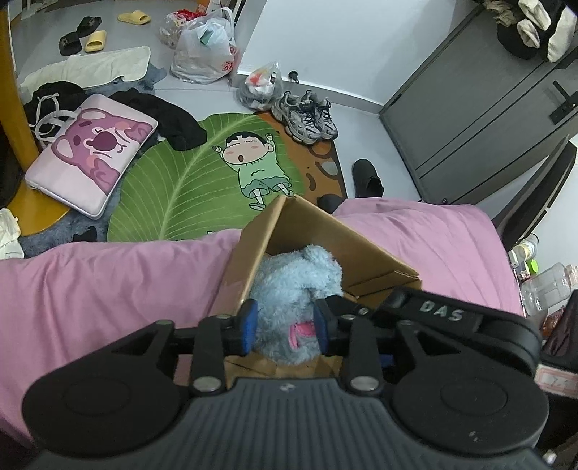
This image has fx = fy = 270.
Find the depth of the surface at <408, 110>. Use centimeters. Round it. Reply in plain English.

In camera coordinates, the surface at <408, 110> has a depth of 123 centimeters.

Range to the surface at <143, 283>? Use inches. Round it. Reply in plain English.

The surface at <143, 283> is at a depth of 8 inches.

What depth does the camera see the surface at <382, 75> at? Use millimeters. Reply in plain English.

The surface at <382, 75> has a depth from the camera of 1118 millimeters.

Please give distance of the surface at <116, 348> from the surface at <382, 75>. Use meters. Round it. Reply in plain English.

The distance from the surface at <116, 348> to the surface at <382, 75> is 1.47 meters.

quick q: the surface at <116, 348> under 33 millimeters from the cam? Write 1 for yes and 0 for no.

0

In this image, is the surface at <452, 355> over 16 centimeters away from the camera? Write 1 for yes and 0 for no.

0

